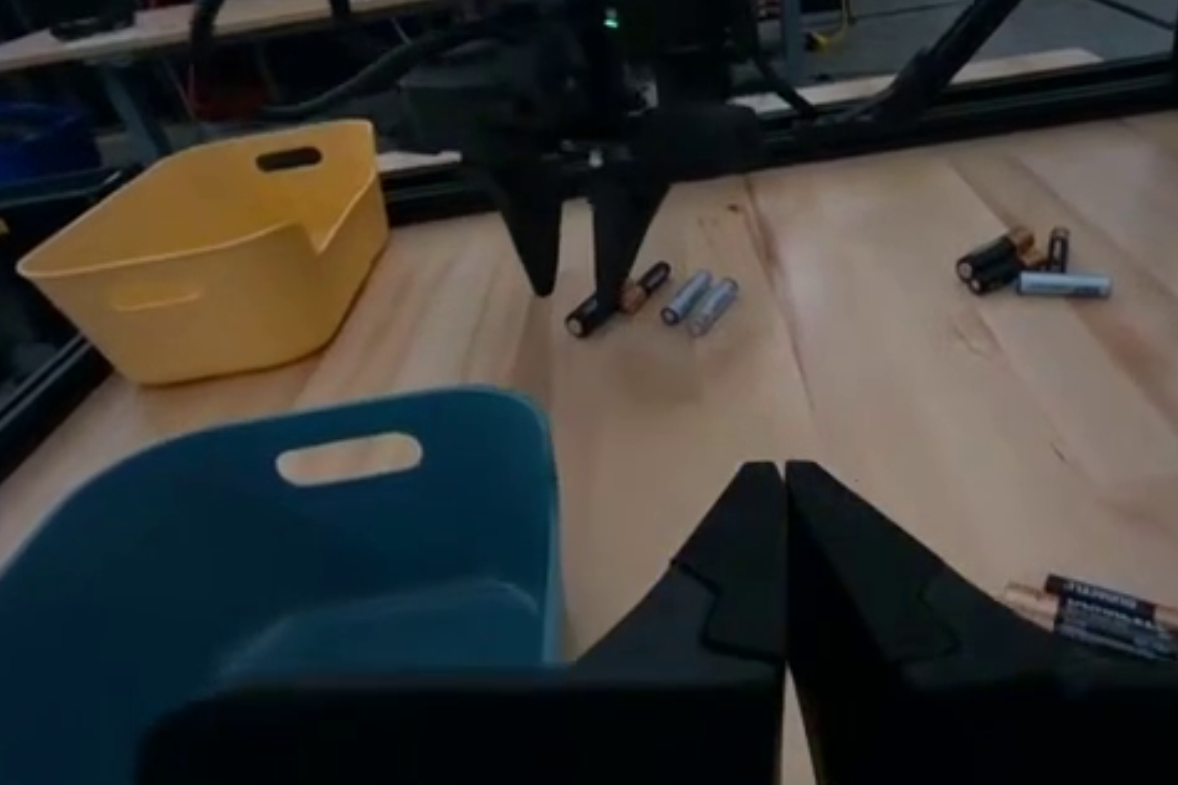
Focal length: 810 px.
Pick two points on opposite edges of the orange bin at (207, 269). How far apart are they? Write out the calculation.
True size: about 19.4 cm
Edges: (42, 288), (387, 229)
Size in the image = sqrt((387 - 42)^2 + (288 - 229)^2) = 350 px
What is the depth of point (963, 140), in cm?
58.0
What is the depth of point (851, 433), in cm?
33.0
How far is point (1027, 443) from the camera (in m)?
0.311
